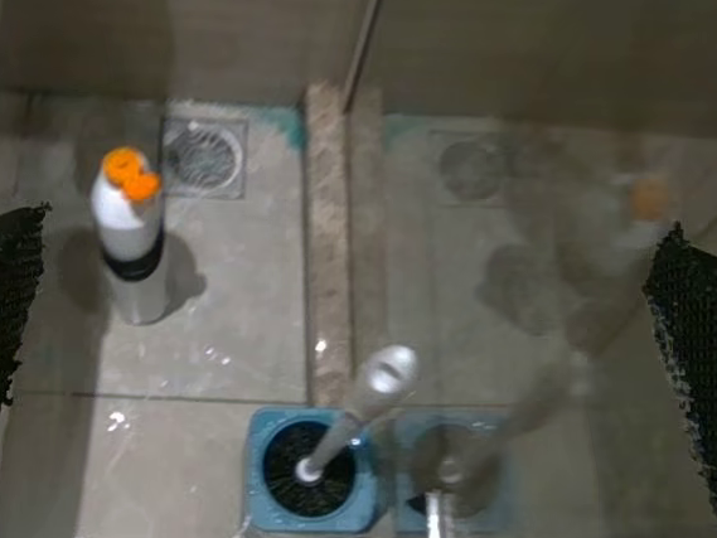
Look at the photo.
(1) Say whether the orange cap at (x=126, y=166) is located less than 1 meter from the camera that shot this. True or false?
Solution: True
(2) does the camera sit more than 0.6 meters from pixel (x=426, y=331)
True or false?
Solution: True
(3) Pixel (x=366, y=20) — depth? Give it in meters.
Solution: From where the picture was taken, pixel (x=366, y=20) is about 0.79 meters away.
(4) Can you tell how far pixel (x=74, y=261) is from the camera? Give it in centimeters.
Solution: The distance between the lens and pixel (x=74, y=261) is 85 centimeters.
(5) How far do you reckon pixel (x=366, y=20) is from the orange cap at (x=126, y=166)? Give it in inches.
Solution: A string stretched from pixel (x=366, y=20) to the orange cap at (x=126, y=166) would measure 12 inches.
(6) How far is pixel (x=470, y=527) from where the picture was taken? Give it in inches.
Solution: From where the picture was taken, pixel (x=470, y=527) is about 18 inches away.
